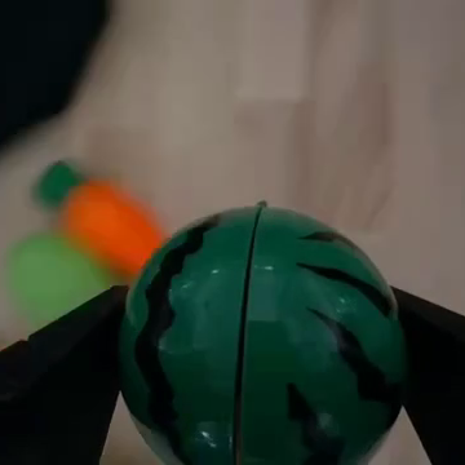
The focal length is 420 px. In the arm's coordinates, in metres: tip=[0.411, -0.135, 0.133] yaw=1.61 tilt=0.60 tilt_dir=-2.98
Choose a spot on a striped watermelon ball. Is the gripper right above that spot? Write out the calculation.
Striped watermelon ball: pixel (261, 339)
Spot straight below the gripper: (254, 310)
Offset right in the picture ≈ 0.001 m
Offset up in the picture ≈ -0.008 m
Picture right, in the arm's axes = (cos(yaw), sin(yaw)) = (cos(1.61), sin(1.61)) = (-0.039, 0.999)
Picture up, in the arm's axes = (-sin(yaw), cos(yaw)) = (-0.999, -0.039)
Move = offset right · picture right + offset up · picture up = 0.001 · (-0.039, 0.999) + (-0.008) · (-0.999, -0.039) = (0.008, 0.001) m
Goal = tip + move = (0.411, -0.135) + (0.008, 0.001) = (0.419, -0.134) m
Distance to move = √(0.008² + 0.001²) = 0.008 m
Lined up (within 0.02 m)? 0.008 < 0.02, so yes
